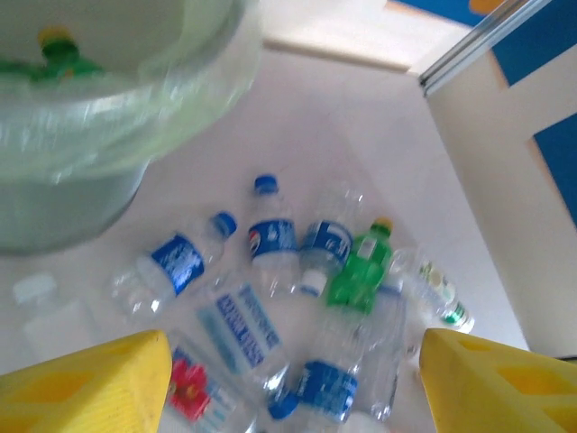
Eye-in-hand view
The real-world distance between the green bottle @ (59, 54) and pixel (376, 137) is approximately 49.7 centimetres.
The real-world distance between pixel (493, 385) and pixel (366, 97) is approximately 68.2 centimetres.
The real-world distance between pixel (407, 414) and pixel (190, 74) is approximately 50.8 centimetres.
The real-world distance between pixel (318, 361) and pixel (223, 97) is approximately 31.5 centimetres.
Measured from the camera, the green bottle @ (59, 54) is 33.9 centimetres away.
Pixel (376, 137) lies at roughly 65.5 centimetres from the camera.
